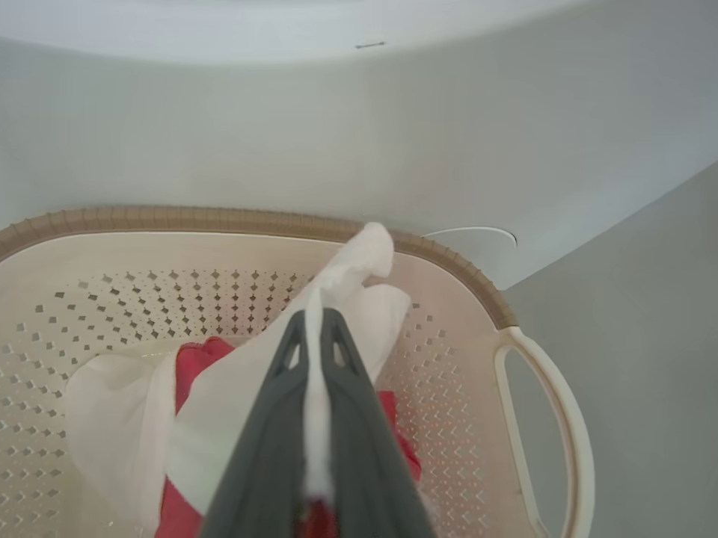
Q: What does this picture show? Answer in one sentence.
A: It shows a gripper at a perforated plastic basket with white and red cloth inside.
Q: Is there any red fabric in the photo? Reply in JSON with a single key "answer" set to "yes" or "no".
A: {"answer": "yes"}
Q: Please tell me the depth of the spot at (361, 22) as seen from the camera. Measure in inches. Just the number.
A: 5.0
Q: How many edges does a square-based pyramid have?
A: A square-based pyramid has eight edges.
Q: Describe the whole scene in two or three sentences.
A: A cream plastic basket with small holes in its sides and a tan rim holds white and red fabric. Dark gripper fingers reach in from the bottom of the view, with white cloth between them. Behind the basket is a smooth, pale surface, with a plain grey area to the right.
